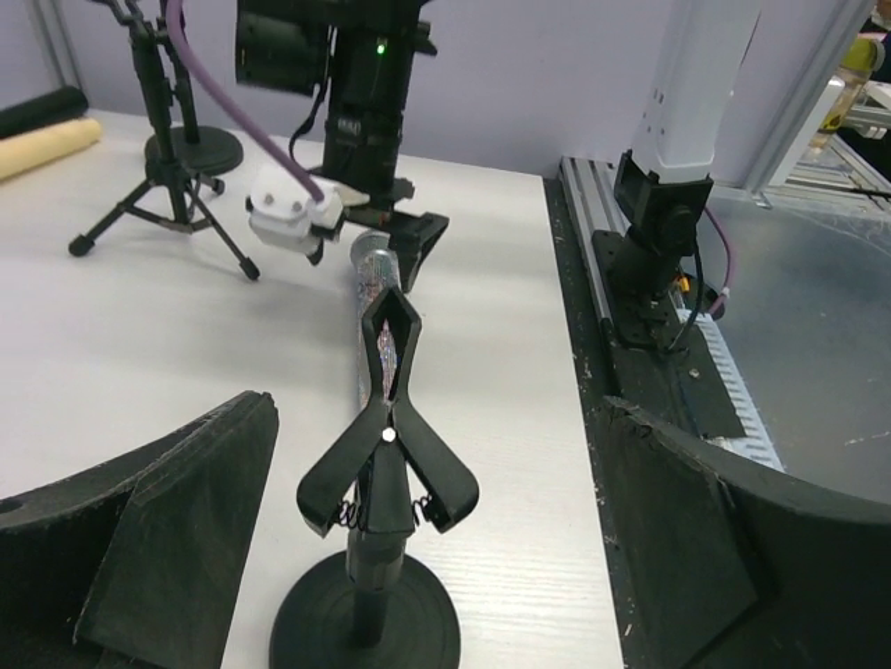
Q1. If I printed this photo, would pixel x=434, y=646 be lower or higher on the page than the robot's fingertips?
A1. lower

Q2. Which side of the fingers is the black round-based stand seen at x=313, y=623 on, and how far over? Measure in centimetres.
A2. left: 7.3cm

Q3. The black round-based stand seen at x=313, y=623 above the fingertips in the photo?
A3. no

